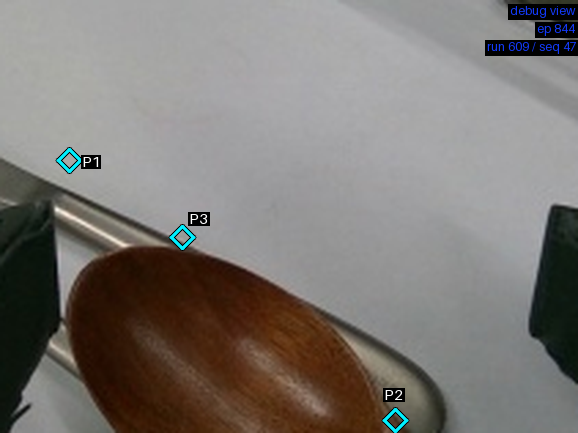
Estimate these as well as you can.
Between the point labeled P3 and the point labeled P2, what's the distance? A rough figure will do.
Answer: 0.07 metres
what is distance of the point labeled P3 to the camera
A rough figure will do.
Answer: 0.15 metres
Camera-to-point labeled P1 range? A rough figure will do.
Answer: 0.17 metres
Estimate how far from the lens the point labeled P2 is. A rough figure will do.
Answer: 0.11 metres
